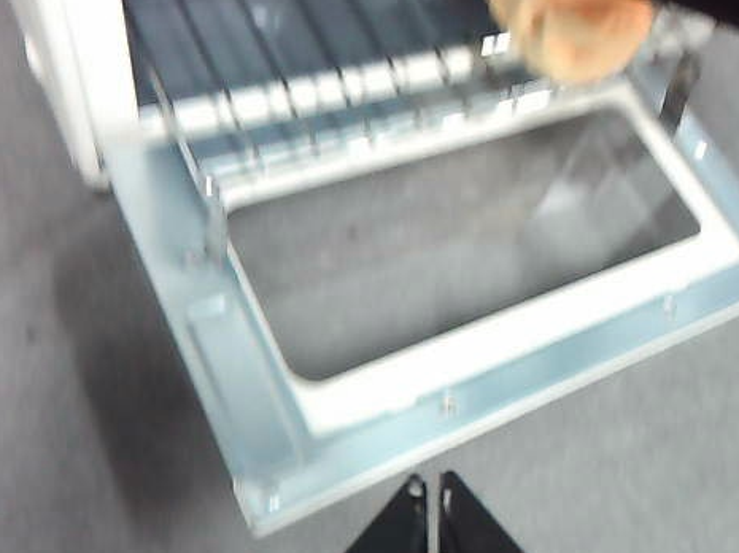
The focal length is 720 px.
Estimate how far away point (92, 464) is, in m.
0.282
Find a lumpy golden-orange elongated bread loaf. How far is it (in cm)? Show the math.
Pixel: (576, 26)
Endpoints: (491, 11), (652, 11)
Span in the image = 652 - 491 = 161 px
Physical span ≈ 7.0 cm
Distance = focal length × physical span / span in the image = 720 × 7.0 / 161 = 31.3 cm
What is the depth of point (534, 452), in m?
0.333
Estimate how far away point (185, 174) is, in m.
0.301
